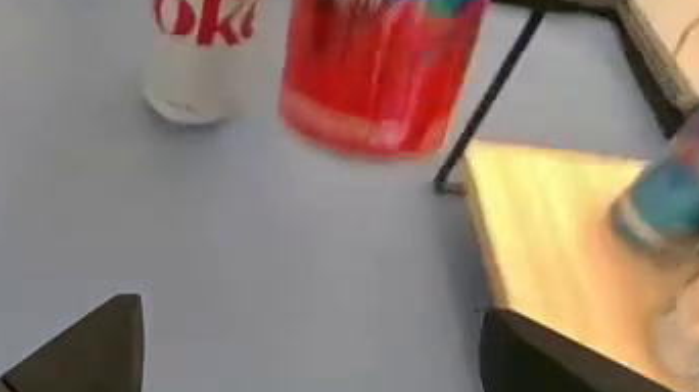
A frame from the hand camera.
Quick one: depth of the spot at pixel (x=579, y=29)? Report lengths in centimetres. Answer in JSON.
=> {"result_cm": 65.2}
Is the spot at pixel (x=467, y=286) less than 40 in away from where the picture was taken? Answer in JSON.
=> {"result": true}
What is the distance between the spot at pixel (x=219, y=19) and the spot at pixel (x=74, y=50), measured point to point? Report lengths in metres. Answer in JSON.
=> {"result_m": 0.143}
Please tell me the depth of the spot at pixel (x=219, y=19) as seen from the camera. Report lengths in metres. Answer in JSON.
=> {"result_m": 0.364}
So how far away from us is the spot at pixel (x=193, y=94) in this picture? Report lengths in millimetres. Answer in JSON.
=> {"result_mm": 402}
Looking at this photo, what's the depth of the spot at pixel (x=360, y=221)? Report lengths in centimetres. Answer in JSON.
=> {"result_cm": 42.4}
